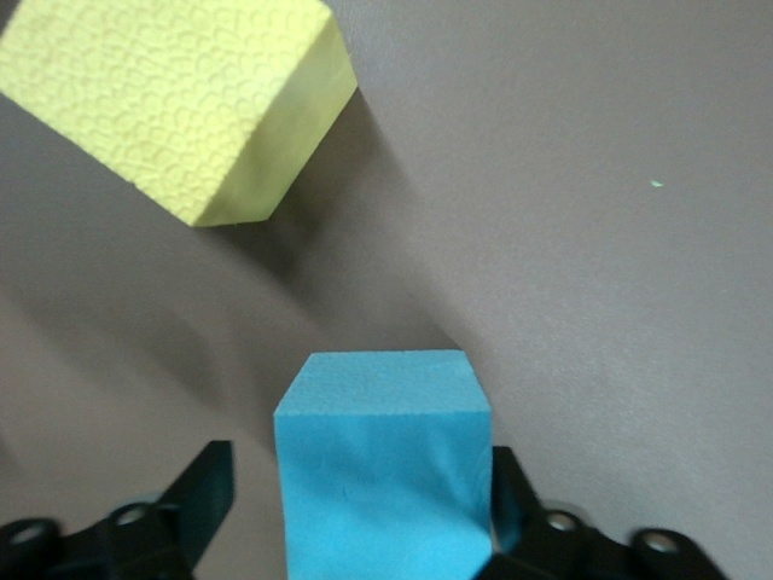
Cutting the print down the middle and keeping only the right piece, would you still have most of the yellow block at (205,102)? -> no
Would you be wrong to say the yellow block at (205,102) is in neither the centre nor the left of the picture? -> yes
